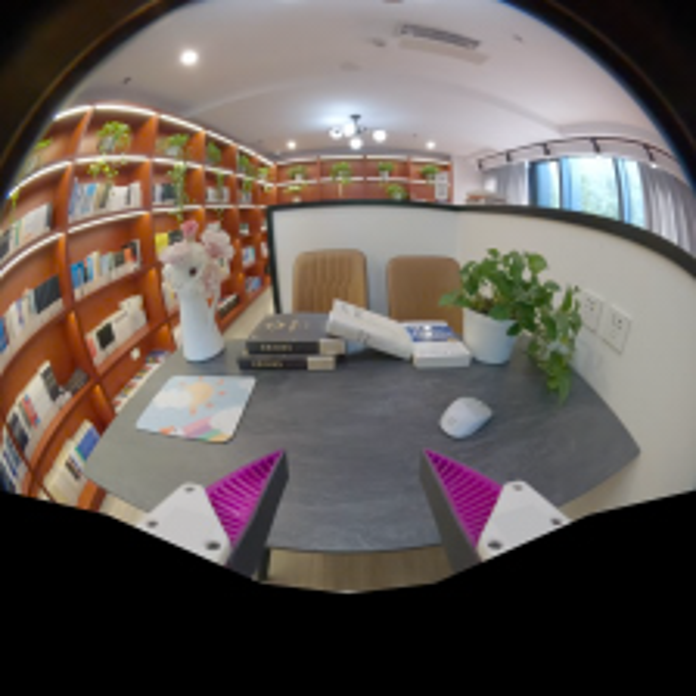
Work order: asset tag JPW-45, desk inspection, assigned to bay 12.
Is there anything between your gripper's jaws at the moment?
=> No, the jaws are open and aren't holding or touching anything.
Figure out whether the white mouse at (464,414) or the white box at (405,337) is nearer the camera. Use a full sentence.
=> Of the white box at (405,337) and the white mouse at (464,414), nearest the camera position is the white mouse.
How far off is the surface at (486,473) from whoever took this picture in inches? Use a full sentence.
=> From where the picture was taken, the surface at (486,473) is about 13.3 inches away.
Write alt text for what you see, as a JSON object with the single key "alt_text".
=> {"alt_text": "A wide-angle view of a desk in a room lined with bookshelves, with an open gripper in the foreground"}
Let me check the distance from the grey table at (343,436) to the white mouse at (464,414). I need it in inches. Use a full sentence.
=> The white mouse at (464,414) lies at a distance from the grey table at (343,436) of about 8.0 inches.
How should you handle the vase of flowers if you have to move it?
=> Grip the vase gently, keep it upright
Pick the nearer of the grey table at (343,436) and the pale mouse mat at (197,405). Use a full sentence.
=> When the grey table at (343,436) and the pale mouse mat at (197,405) are compared by distance to the camera, the closer is the grey table.
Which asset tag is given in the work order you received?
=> JPW-45
